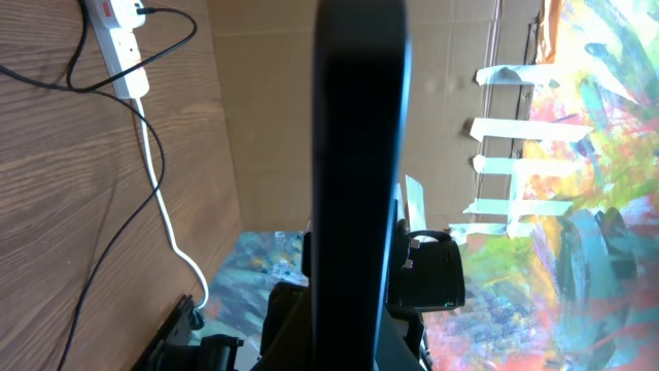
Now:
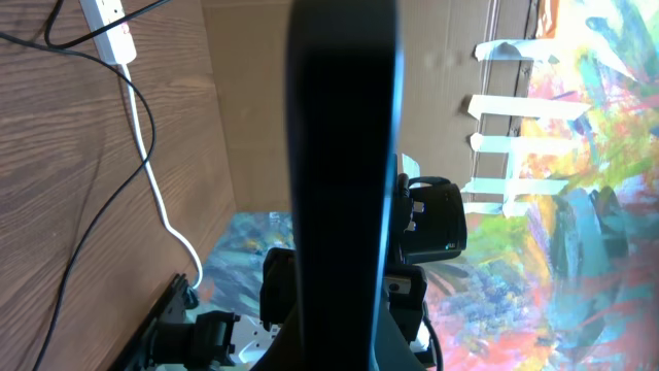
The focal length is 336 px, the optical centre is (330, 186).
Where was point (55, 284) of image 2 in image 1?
[68, 310]
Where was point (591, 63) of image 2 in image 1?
[592, 87]
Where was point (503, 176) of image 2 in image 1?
[506, 197]
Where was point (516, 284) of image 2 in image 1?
[522, 305]
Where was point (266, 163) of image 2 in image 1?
[272, 183]
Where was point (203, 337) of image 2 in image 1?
[207, 362]
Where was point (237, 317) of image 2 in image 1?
[240, 342]
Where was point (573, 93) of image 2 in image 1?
[574, 116]
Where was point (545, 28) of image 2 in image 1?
[544, 54]
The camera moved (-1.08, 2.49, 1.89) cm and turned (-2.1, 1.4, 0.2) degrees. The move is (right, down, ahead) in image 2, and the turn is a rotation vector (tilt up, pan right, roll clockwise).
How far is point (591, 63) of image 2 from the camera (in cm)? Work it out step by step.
Match in image 1: (592, 87)
Lens distortion: small
Corrected for the turn = (592, 87) rotated by (2.1, -1.4, -0.2) degrees = (582, 75)
Parallax in y = 75 - 63 = 12 px
Pixels from centre = 75 - 186 = -111 px
Depth = (focal length * move down - pixels from centre * move ahead) / parallax = (336 * 2.49 - (-111) * 1.89) / 12 = (836.64 - (-209.79)) / 12 = 1046.43 / 12 = 87.2 cm
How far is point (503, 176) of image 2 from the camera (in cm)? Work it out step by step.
Match in image 1: (506, 197)
Lens distortion: small
Corrected for the turn = (506, 197) rotated by (2.1, -1.4, -0.2) degrees = (496, 184)
Parallax in y = 184 - 176 = 8 px, too small to triangulate
Estimated depth: about 102.1 cm
